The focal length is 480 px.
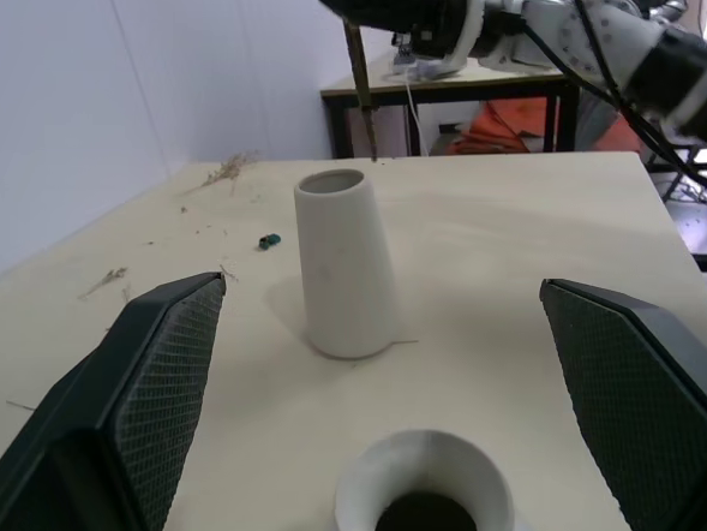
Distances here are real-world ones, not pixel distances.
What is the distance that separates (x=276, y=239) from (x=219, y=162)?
0.402 m

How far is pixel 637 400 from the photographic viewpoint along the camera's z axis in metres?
0.071

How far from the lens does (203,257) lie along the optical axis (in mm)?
607

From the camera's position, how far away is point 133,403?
2.44 inches

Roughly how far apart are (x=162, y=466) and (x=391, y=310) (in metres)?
0.313

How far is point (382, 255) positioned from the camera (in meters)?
0.357

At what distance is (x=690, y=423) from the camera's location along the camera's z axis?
6.1 cm

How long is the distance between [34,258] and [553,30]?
0.683 m

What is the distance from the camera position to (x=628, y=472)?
0.240 feet

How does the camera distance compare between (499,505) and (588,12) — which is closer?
(499,505)

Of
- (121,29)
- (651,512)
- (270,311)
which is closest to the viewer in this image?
(651,512)

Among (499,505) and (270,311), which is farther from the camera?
(270,311)

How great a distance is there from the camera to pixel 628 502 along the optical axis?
7.3cm

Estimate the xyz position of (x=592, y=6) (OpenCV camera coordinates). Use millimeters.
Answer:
(173, -188, 342)

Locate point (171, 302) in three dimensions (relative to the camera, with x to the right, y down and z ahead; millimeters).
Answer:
(-30, 6, 78)

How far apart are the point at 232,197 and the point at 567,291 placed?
75.8 centimetres

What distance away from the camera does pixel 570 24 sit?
0.349 m

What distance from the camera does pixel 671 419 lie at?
0.065 m

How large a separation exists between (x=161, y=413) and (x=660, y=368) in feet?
0.237

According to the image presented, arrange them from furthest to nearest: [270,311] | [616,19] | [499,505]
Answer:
[270,311] → [616,19] → [499,505]

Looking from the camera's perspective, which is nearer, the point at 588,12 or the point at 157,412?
the point at 157,412

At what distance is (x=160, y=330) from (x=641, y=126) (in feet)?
1.306

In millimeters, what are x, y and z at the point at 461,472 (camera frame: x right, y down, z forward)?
(37, 71, 163)
